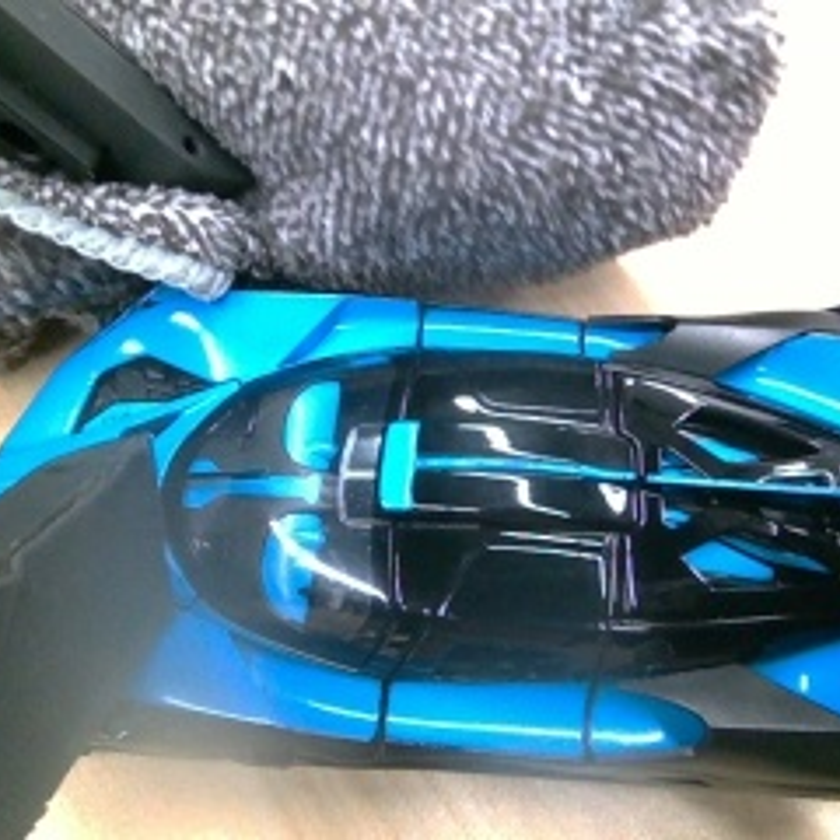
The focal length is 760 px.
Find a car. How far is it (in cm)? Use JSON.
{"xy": [540, 526], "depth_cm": 8.9}
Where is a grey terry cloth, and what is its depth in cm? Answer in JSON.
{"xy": [477, 141], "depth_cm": 10.0}
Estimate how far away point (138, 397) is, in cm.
10.9
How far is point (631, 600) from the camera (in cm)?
8.7
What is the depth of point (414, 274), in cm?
11.5
